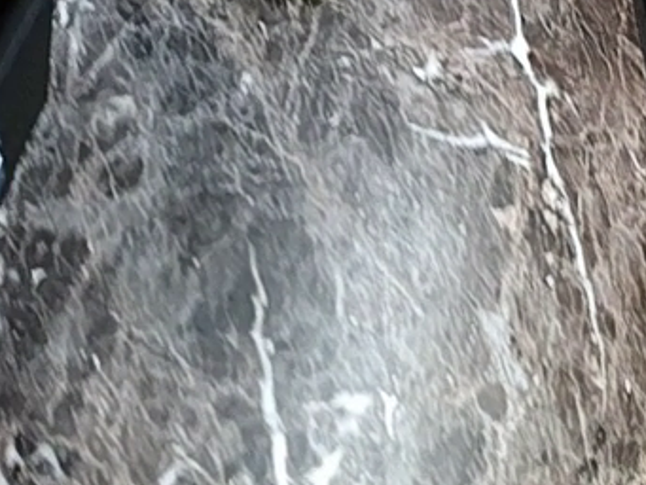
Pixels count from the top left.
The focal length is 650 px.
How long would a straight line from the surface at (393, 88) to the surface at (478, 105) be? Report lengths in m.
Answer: 0.048 m.
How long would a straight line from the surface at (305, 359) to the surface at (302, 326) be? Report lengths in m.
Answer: 0.012 m.
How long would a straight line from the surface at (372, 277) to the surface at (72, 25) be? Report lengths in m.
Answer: 0.156 m.
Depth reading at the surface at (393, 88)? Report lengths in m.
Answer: 0.289 m.
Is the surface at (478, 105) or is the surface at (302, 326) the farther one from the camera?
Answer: The surface at (478, 105).
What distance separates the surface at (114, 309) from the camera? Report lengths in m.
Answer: 0.212 m.
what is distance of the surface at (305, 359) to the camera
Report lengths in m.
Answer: 0.235 m.
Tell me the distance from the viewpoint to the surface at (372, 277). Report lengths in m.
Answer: 0.256 m.
